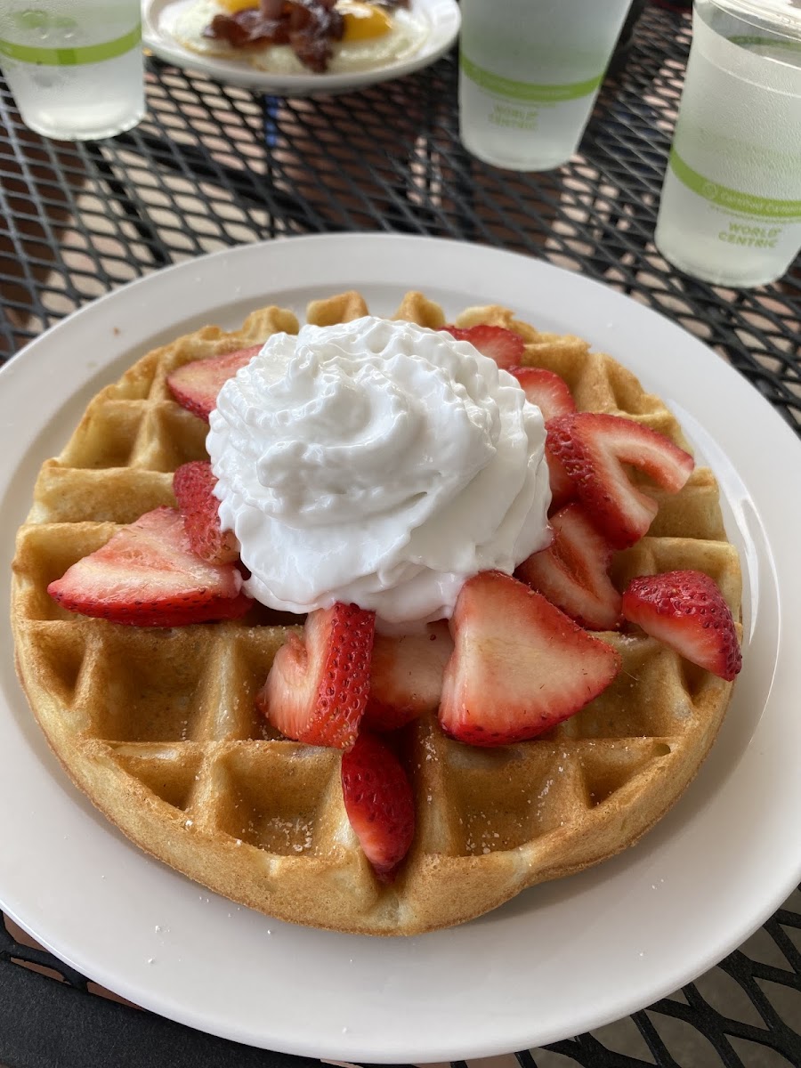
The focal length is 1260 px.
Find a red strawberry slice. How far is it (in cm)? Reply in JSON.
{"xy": [151, 578], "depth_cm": 31.0}
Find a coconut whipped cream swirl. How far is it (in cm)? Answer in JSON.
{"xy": [377, 470], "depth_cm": 28.8}
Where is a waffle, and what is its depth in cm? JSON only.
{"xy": [284, 789], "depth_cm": 30.2}
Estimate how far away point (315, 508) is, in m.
0.292
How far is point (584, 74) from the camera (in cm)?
45.6
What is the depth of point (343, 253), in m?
0.428
